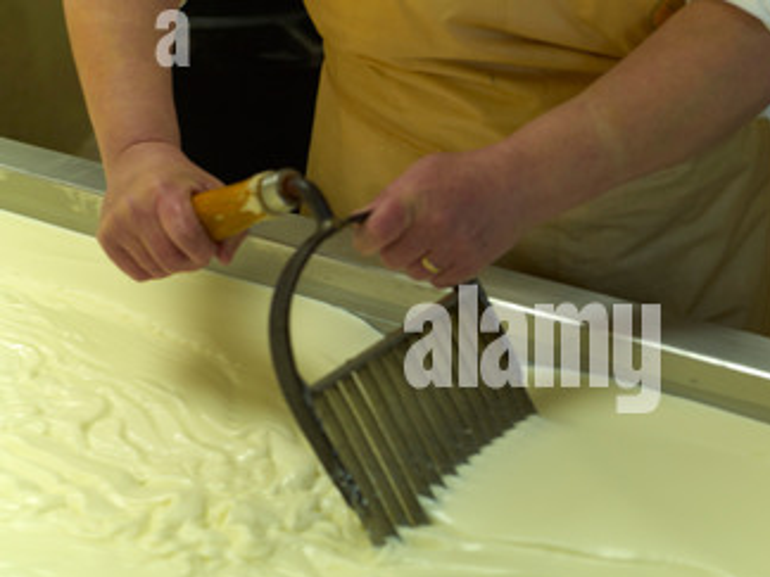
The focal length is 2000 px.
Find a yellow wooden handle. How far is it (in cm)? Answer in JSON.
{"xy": [243, 203], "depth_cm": 160.1}
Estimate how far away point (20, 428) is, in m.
1.713
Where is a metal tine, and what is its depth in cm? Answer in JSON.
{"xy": [447, 402], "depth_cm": 167.0}
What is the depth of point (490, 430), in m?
1.689
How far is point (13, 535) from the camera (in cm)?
160.9
